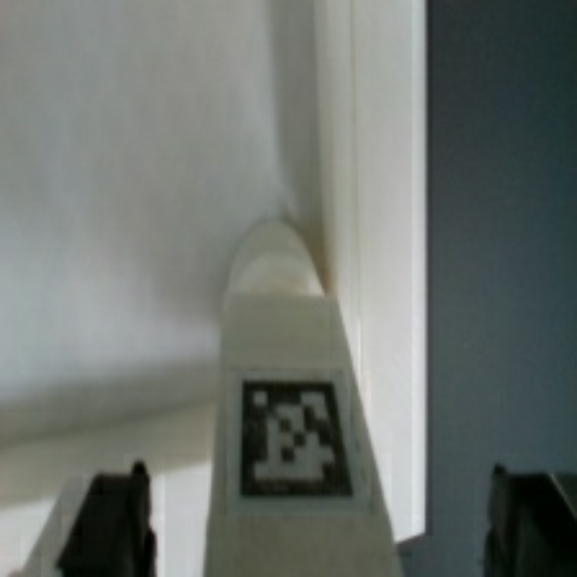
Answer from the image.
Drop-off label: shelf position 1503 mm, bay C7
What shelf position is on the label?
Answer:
The shelf position is 1503 mm.
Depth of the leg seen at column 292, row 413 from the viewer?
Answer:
Approx. 85 millimetres
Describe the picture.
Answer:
A white piece with a black-and-white square tag stands in the corner of a larger white rimmed surface, with dark gripper fingers at the lower edges and a dark grey area on the right.
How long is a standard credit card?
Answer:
A standard credit card is about 85.6 mm long.
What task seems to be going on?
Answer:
Assembling white furniture parts
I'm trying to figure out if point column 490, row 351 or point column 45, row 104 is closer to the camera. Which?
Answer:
Point column 45, row 104
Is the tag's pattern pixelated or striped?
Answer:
Pixelated
